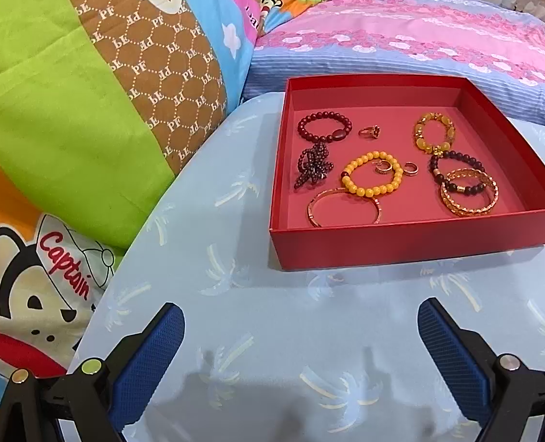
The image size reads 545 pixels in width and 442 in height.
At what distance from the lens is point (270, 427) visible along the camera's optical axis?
15.1 centimetres

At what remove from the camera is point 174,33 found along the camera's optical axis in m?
0.286

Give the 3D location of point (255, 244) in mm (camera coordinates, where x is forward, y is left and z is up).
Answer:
(242, 14, -19)

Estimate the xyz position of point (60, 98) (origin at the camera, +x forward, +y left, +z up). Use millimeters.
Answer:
(195, 189, 105)

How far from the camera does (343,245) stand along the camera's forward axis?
0.621ft

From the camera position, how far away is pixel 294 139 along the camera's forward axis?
12.90 inches

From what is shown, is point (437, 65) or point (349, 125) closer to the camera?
point (349, 125)

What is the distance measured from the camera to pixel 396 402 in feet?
0.477

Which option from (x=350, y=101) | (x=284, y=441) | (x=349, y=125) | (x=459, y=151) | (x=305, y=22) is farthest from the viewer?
(x=305, y=22)

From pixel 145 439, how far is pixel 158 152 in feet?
0.889

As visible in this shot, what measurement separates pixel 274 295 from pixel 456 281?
13.6 centimetres

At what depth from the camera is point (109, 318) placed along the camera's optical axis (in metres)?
0.216

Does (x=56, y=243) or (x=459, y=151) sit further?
(x=459, y=151)

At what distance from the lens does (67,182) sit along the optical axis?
217mm

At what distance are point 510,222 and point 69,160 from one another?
354 mm

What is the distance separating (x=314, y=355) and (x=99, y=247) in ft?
0.803

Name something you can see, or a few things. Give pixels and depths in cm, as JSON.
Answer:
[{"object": "blue table", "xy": [299, 338], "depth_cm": 18.7}, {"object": "red box", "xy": [414, 236], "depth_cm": 17.8}]

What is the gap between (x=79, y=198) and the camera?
231mm
